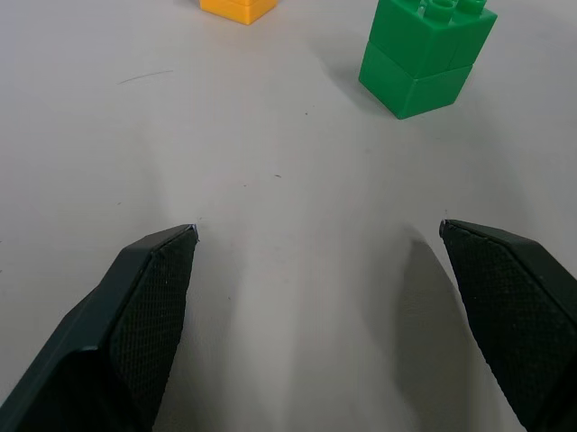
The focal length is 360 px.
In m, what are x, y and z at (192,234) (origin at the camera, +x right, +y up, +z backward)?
(-0.027, -0.005, -0.099)

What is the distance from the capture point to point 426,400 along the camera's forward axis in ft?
0.268

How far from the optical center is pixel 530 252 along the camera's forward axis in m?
0.070

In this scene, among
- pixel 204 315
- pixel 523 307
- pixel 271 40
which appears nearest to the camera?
pixel 523 307

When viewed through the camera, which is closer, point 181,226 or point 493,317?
point 493,317

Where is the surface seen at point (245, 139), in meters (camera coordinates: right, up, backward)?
(-0.015, 0.028, -0.129)

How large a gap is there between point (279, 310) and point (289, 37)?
0.150 meters

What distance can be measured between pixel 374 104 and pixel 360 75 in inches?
0.70

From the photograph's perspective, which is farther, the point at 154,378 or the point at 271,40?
the point at 271,40

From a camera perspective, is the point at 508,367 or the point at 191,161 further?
the point at 191,161

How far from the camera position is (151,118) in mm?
132

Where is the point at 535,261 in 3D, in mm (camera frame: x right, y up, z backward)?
(48, -9, -68)

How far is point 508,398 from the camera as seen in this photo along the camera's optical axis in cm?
6.9

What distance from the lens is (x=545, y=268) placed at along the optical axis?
2.60 inches

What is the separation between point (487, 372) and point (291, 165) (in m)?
0.082

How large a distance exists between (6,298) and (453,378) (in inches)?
4.42

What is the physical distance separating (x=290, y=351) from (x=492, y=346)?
0.146 ft

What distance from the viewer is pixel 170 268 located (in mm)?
82

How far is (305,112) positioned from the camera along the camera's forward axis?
0.139m

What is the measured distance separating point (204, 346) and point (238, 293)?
16 millimetres

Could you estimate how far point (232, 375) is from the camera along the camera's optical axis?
0.082 metres

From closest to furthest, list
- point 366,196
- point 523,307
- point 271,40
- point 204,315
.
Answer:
point 523,307 → point 204,315 → point 366,196 → point 271,40

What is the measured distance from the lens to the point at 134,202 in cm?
10.9
